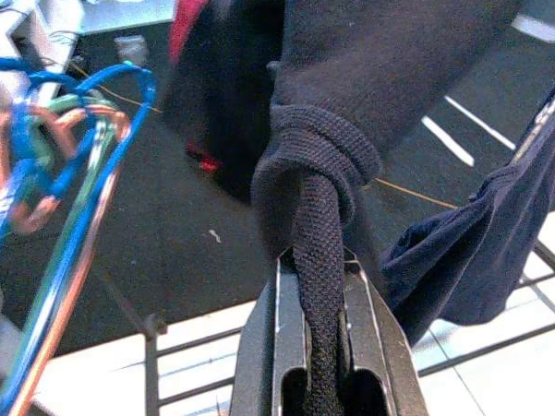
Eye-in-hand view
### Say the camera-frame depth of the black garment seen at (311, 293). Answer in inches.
3.0 in

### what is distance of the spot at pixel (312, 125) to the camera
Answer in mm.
88 mm

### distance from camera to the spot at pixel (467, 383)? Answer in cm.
81.9 cm

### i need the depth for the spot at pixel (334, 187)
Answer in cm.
8.3 cm

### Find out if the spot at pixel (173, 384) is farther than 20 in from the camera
yes

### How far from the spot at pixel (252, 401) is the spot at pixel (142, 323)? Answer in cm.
96.3 cm

